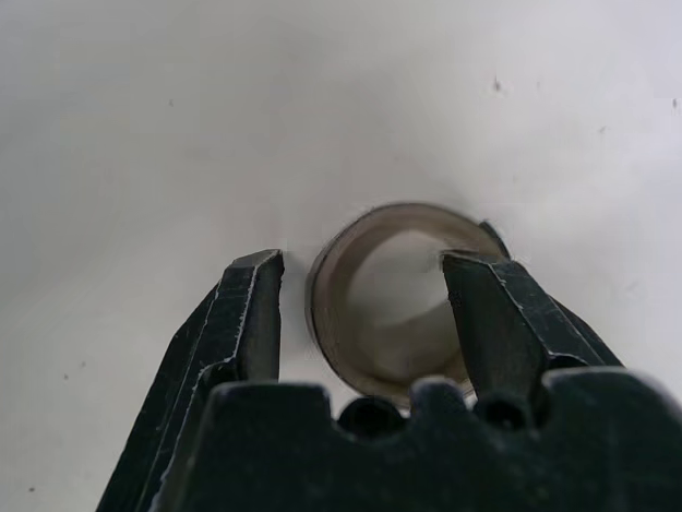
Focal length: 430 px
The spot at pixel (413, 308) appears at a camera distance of 116 mm.
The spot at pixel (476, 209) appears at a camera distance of 115 mm.
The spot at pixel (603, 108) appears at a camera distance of 127 mm.
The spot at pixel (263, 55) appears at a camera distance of 112 mm.
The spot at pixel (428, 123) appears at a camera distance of 116 mm.
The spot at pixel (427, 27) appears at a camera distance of 119 mm.
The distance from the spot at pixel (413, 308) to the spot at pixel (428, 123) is 50 mm.
